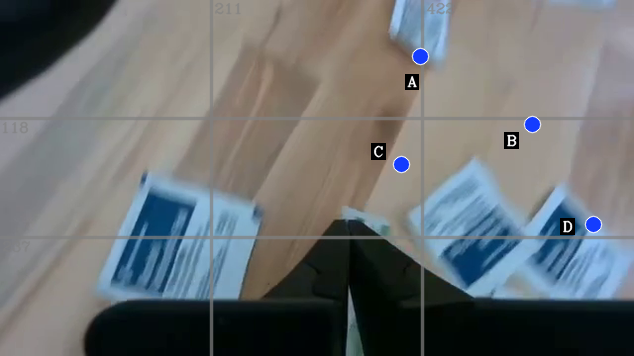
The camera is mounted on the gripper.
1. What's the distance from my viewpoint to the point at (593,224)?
The depth is 6.0 in.
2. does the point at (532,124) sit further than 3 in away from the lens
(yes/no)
yes
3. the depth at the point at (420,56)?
6.3 in, roughly.
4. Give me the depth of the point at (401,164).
Its depth is about 5.7 in.
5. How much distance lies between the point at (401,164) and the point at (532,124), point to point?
Roughly 3.0 in in a straight line.
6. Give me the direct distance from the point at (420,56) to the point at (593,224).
Close to 4.6 in.
